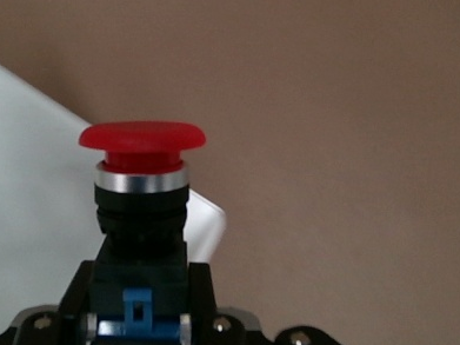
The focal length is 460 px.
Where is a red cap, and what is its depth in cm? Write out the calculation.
Pixel: (141, 146)
Endpoints: (88, 147), (197, 147)
Span in pixels = 197 - 88 = 109 px
True span ≈ 3.2 cm
Depth = focal length * true span / span in pixels = 460 * 3.2 / 109 = 13.5 cm
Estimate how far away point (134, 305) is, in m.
0.12
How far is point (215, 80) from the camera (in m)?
0.47
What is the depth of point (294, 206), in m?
0.45
